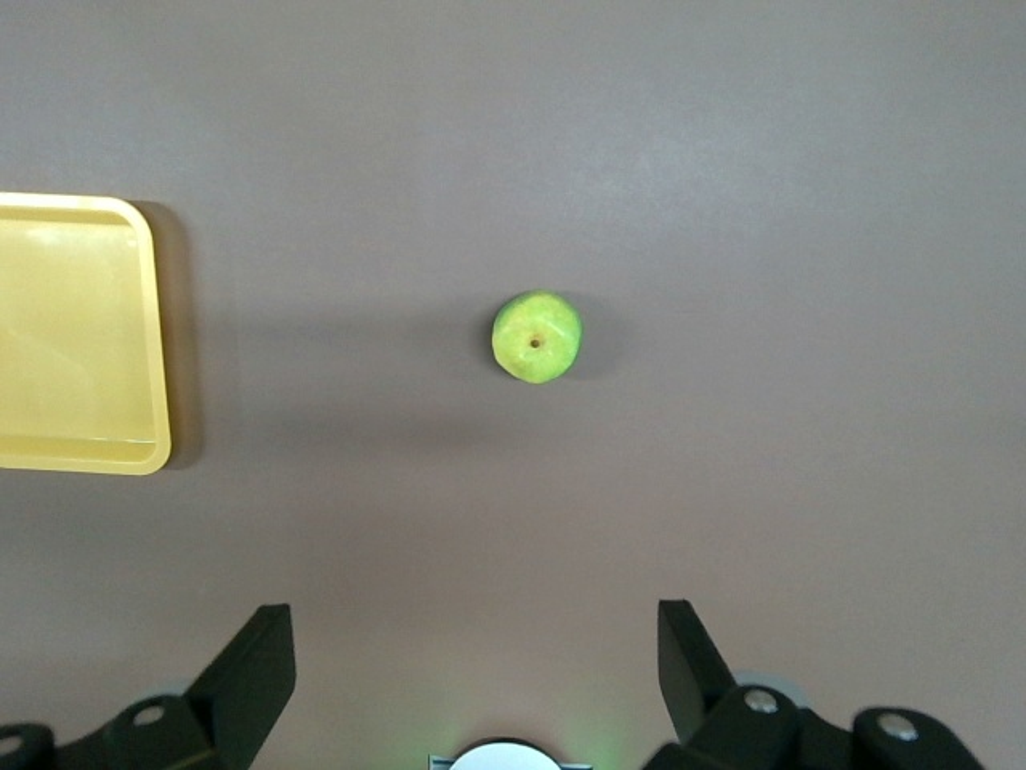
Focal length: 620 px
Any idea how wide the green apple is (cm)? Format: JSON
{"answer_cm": 7.5}
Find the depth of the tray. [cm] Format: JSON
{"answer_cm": 62.2}
